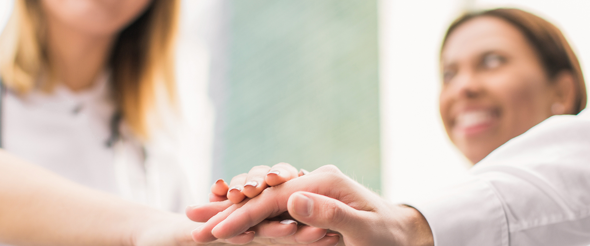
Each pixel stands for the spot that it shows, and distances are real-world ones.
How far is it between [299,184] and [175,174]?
2.32ft

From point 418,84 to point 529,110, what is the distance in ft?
5.52

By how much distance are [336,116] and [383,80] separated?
318mm

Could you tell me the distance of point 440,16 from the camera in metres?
2.97

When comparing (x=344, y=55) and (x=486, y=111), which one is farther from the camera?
(x=344, y=55)

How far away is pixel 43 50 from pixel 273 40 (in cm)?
176

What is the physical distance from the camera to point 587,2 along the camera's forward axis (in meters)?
2.63

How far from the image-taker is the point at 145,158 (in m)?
1.10

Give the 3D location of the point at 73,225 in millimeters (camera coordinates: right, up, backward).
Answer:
(-292, -134, -619)

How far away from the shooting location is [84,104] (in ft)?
3.50

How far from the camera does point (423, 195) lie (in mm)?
630

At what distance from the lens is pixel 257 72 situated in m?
2.71

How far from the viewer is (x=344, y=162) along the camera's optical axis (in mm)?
2490

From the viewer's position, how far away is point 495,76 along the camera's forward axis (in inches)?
46.3

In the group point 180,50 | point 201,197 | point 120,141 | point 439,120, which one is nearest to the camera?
point 120,141

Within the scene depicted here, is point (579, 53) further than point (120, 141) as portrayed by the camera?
Yes

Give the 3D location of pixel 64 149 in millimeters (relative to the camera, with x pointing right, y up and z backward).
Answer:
(-489, -56, -1000)

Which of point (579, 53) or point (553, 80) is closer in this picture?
point (553, 80)

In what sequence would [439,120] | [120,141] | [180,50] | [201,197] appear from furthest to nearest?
[439,120]
[201,197]
[180,50]
[120,141]

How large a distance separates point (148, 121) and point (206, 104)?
1258 mm

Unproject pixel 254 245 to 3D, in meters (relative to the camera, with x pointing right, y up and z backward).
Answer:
(-0.05, -0.16, -0.62)

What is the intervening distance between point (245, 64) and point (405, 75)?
924 millimetres

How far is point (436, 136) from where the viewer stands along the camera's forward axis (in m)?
2.88
